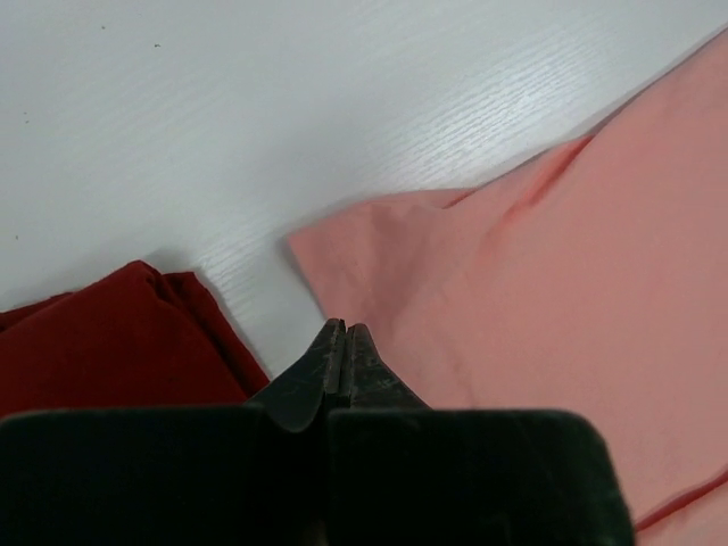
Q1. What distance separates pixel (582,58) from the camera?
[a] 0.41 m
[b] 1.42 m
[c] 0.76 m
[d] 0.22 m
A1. d

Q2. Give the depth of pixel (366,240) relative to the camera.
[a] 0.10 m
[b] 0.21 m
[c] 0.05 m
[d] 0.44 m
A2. b

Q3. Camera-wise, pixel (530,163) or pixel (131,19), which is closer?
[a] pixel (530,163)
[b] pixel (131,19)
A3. b

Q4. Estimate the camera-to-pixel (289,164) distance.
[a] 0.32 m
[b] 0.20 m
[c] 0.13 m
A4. b

